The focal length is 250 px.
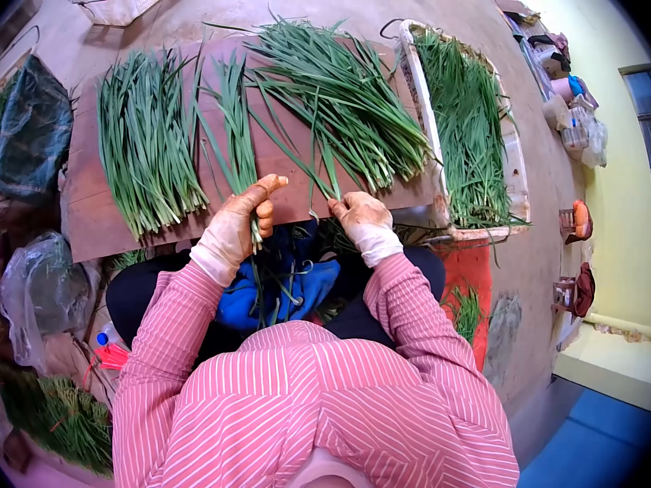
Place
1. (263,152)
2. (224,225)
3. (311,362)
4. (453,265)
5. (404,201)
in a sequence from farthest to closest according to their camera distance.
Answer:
1. (453,265)
2. (404,201)
3. (263,152)
4. (224,225)
5. (311,362)

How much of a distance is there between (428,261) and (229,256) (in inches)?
12.60

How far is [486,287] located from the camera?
3.460ft

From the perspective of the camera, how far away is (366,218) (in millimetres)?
355

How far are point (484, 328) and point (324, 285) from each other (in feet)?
3.405

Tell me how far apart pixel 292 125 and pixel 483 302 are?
119.6 centimetres

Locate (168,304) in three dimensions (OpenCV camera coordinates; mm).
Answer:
(-185, 71, 247)

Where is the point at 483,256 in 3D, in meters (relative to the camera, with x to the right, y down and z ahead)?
(0.775, 0.059, 1.047)

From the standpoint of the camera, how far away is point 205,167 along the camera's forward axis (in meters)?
0.370

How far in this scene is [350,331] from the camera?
43.1cm

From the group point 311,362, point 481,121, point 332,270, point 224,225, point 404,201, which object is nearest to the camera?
point 311,362

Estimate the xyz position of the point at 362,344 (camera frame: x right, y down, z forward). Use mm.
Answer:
(46, 123, 286)

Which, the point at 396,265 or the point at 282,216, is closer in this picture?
the point at 396,265

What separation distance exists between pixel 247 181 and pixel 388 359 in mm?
296

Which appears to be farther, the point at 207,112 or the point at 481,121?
the point at 481,121

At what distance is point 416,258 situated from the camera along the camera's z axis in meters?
0.408

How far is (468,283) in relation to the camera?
101.6 cm

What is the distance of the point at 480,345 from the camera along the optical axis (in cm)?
104.2

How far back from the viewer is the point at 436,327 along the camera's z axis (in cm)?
31.0

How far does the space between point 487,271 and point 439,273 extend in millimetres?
901

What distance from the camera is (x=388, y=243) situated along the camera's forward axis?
342 mm

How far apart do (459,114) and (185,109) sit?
75.0 centimetres

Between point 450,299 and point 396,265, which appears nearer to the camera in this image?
point 396,265
